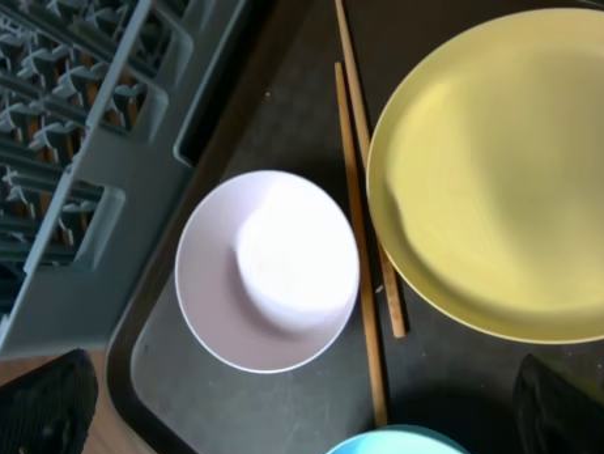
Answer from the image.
The lateral shift required before the jaws line up with the plate at (545, 172) is 14.3 cm right.
Aligning the claw with the tray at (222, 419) in the end effector's frame takes 5.5 cm left and 17.5 cm down.
In the plane perpendicular to the gripper's axis, the tool must move to align with the light blue bowl at (391, 440) by 5.1 cm right and 13.2 cm down.
The forward distance from the fingertips along the gripper's pointing direction to the tray is 14.8 cm.
The axial distance from the jaws to the white bowl at (267, 255) is 19.3 cm.
